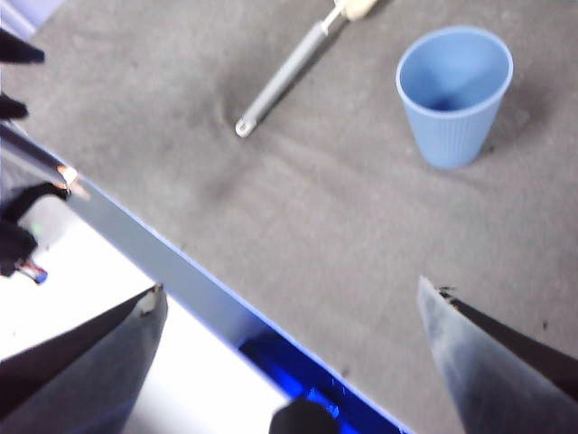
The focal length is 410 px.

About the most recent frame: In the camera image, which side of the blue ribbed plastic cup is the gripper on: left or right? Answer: Left.
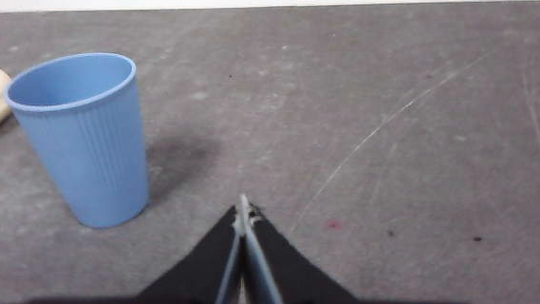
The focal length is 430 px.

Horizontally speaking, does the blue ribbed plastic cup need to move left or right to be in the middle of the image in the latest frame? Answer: Right.
